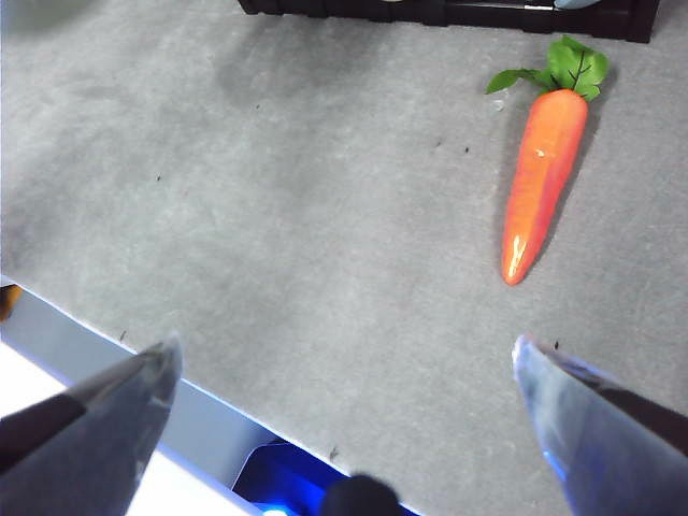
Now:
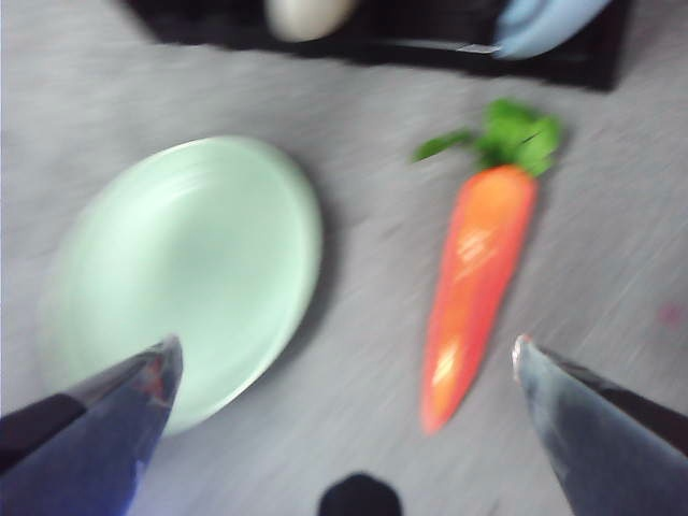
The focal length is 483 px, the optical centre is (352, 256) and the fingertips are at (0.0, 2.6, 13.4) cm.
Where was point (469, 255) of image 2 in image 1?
[537, 155]
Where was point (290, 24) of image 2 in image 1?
out of view
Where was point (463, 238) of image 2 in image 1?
[533, 142]
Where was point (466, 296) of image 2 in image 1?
[535, 185]
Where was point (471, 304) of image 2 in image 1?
[539, 192]
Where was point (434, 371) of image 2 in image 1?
[509, 243]
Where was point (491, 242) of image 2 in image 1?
[556, 145]
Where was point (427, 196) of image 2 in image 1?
[495, 123]
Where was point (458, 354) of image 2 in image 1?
[529, 230]
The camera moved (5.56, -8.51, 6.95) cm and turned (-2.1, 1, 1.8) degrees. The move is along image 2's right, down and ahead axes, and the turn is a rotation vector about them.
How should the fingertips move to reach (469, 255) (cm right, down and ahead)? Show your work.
In image 1: (537, 155)
Lens distortion: small
Without the rotation = (537, 155) rotated by (2.1, -1, -1.8) degrees = (525, 131)
Disparity in y = 131 - 255 = -124 px
Pixels from centre = 131 - 256 = -125 px
Depth = (focal length * move down - pixels from centre * move ahead) / disparity = (483 * (-8.51) - (-125) * 6.95) / (-124) = (-4110.33 - (-868.75)) / (-124) = -3241.58 / (-124) = 26.1 cm
Right of the camera = (x - centre x) * depth / focal length = (469 - 352) * 26.1 / 483 = 6.3 cm
Down from the camera = (y - centre y) * depth / focal length = (255 - 256) * 26.1 / 483 = -0.1 cm
Offset = (right, down, depth) - fingertips = (6.3, -0.1, 26.1) - (0.0, 2.6, 13.4) = (6.3, -2.7, 12.7) cm
Is that point where the fingertips would close? no
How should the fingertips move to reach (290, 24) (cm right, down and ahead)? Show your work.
In image 1: out of view, so can't triangulate
Estimated depth ~ 30.5 cm
Right of the camera = (x - centre x) * depth / focal length = (290 - 352) * 30.5 / 483 = -3.9 cm
Down from the camera = (y - centre y) * depth / focal length = (24 - 256) * 30.5 / 483 = -14.7 cm
Offset = (right, down, depth) - fingertips = (-3.9, -14.7, 30.5) - (0.0, 2.6, 13.4) = (-3.9, -17.3, 17.1) cm
Is that point where the fingertips would close? no
